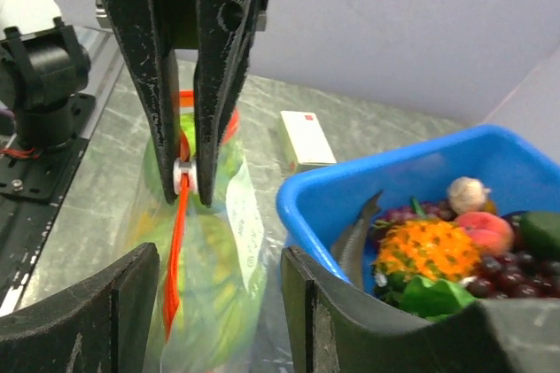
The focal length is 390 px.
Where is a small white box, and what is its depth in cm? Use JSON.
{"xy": [308, 153], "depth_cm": 53.0}
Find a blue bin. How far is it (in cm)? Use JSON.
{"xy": [484, 153], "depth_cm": 51.5}
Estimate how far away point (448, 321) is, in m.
0.041
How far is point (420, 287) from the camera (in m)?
0.322
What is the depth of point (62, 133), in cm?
45.5
